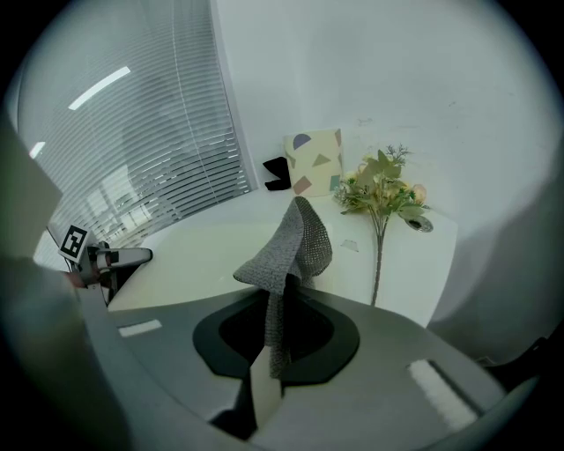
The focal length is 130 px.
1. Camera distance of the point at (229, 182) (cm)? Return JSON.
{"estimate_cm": 52.7}
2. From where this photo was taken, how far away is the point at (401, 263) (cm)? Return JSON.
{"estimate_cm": 15.4}
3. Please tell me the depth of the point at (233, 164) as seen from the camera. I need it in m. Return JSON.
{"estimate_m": 0.501}
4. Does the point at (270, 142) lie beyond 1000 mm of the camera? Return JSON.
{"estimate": false}
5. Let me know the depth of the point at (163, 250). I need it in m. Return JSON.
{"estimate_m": 0.308}
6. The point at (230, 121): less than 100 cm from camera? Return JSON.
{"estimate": true}
